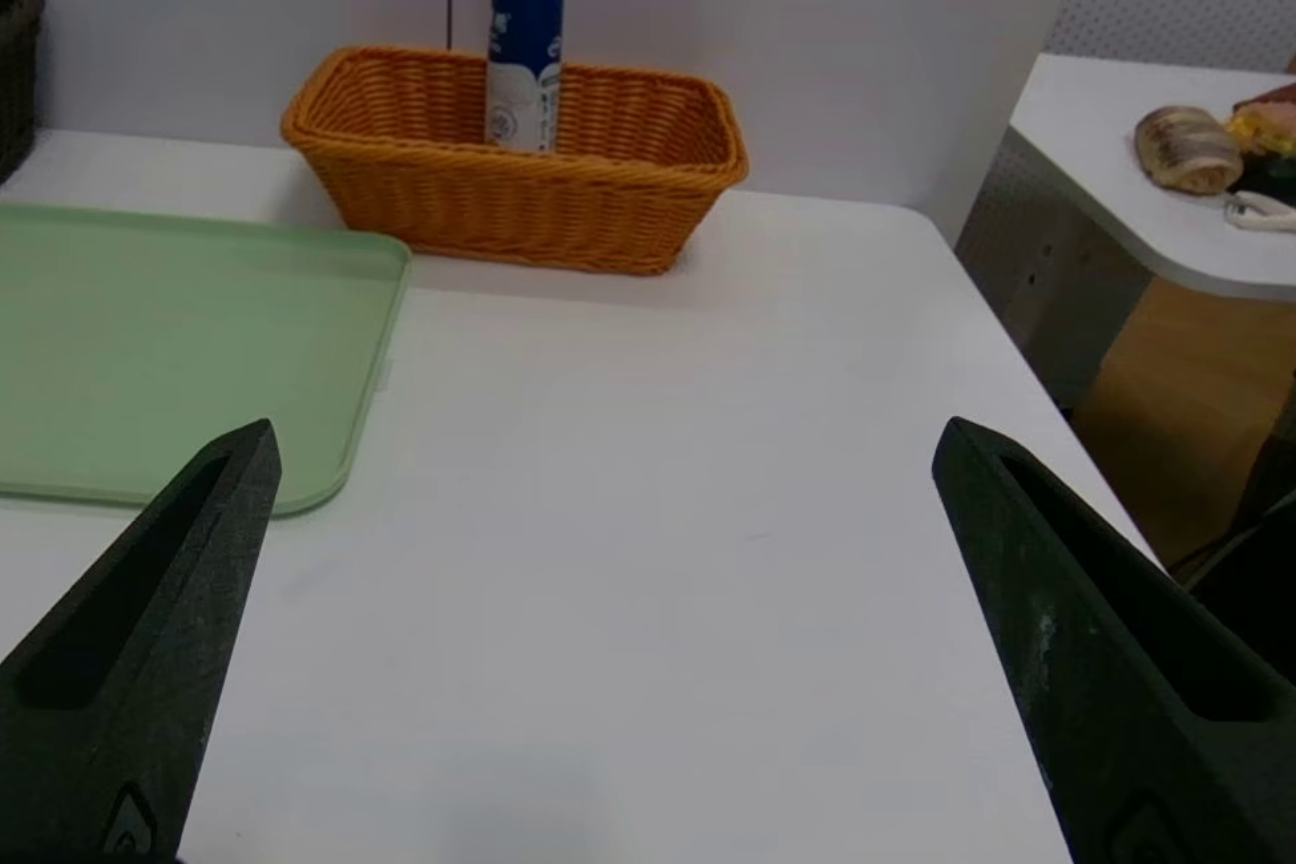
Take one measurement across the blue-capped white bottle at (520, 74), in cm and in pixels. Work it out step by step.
Physical span ≈ 4.7 cm
Edges: (487, 73), (558, 76)
Span in the image = sqrt((558 - 487)^2 + (76 - 73)^2) = 71 px
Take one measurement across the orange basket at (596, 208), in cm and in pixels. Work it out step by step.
Physical span ≈ 26.9 cm
Edges: (284, 138), (735, 182)
Span in the image = sqrt((735 - 284)^2 + (182 - 138)^2) = 453 px
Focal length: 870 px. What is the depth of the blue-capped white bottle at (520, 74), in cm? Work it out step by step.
Distance from the camera = focal length * physical span / span in the image = 870 * 4.7 / 71 = 57.6 cm
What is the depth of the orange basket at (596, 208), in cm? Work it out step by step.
Distance from the camera = focal length * physical span / span in the image = 870 * 26.9 / 453 = 51.7 cm
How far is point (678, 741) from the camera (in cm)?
32.6
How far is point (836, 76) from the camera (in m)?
0.654
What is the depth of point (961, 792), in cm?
31.8
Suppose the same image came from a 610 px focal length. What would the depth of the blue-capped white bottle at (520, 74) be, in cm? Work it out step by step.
Distance from the camera = focal length * physical span / span in the image = 610 * 4.7 / 71 = 40.4 cm
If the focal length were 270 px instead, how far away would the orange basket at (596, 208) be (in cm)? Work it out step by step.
Distance from the camera = focal length * physical span / span in the image = 270 * 26.9 / 453 = 16.0 cm
